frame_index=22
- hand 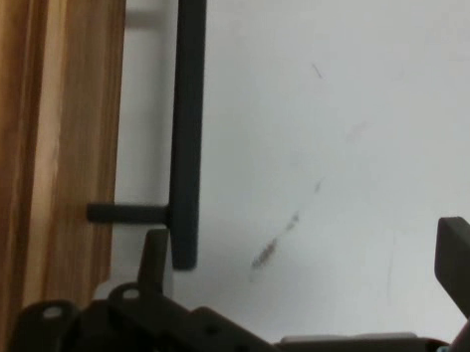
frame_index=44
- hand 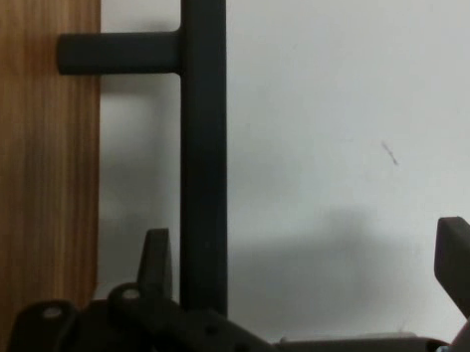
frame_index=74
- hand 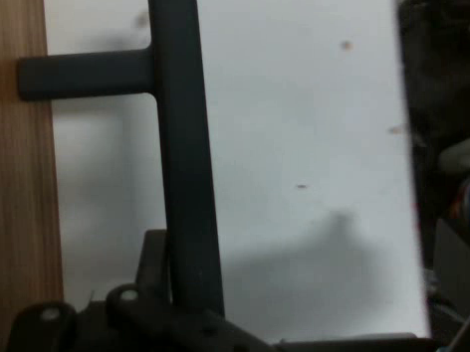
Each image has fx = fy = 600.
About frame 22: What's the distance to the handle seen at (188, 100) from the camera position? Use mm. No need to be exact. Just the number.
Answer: 297
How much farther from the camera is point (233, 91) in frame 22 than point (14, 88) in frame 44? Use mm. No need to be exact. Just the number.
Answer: 206
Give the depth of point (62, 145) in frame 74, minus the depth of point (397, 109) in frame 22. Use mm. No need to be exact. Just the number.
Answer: -124
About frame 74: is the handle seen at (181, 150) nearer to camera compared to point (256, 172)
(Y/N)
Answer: Y
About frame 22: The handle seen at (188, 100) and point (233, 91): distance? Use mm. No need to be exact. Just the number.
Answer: 71
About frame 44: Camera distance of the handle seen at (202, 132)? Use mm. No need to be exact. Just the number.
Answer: 183
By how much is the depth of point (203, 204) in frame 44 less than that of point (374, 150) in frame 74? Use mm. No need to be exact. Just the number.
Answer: 60
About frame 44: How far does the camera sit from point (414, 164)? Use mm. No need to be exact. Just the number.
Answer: 239
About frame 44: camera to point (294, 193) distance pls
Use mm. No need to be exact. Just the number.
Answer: 241
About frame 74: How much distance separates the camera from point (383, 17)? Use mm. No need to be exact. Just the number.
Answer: 248
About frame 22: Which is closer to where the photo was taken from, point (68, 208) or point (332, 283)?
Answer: point (68, 208)
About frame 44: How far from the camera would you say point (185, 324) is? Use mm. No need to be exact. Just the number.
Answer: 118
